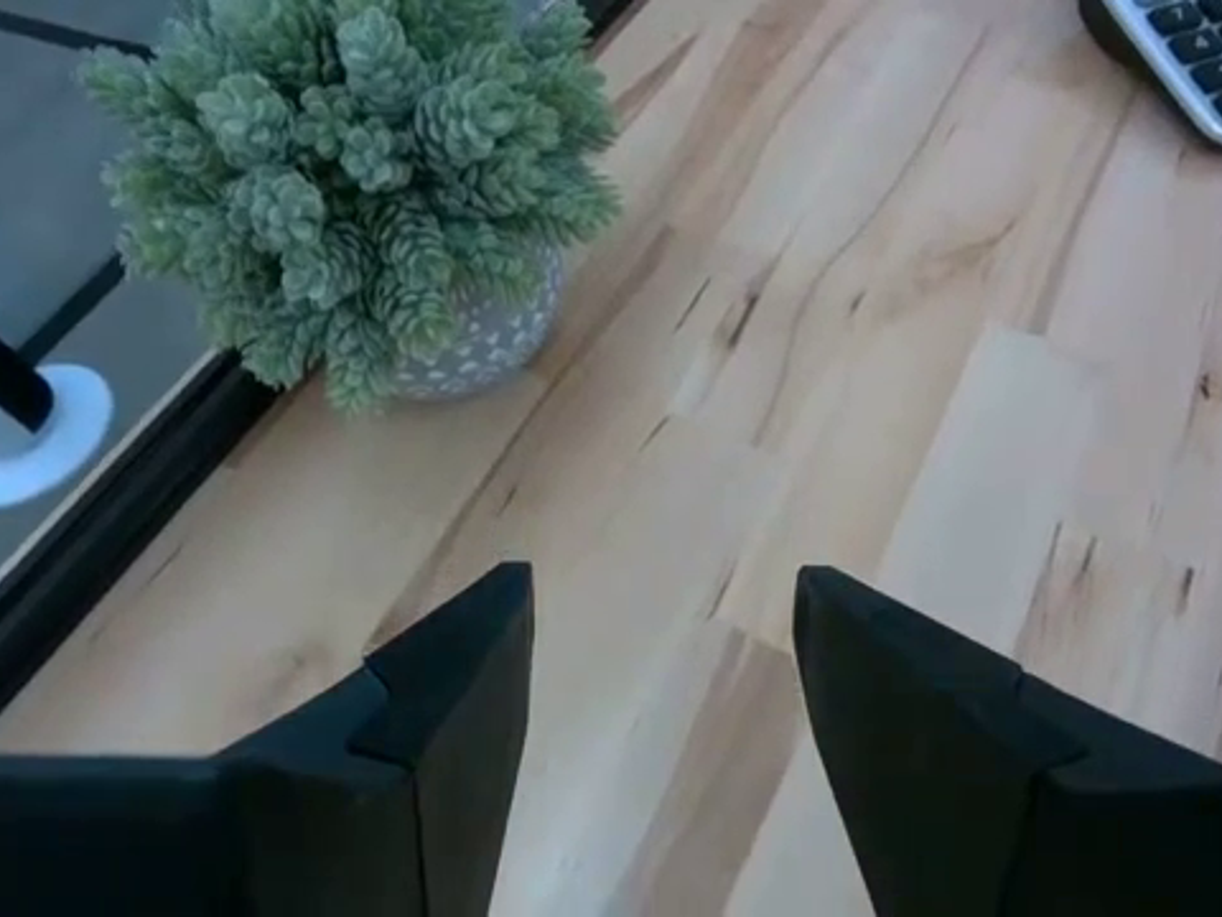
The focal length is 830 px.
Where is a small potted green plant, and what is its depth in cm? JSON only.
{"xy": [426, 143], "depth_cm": 21.5}
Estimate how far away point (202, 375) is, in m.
0.316
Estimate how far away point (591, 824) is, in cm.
22.9
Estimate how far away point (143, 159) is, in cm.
24.2
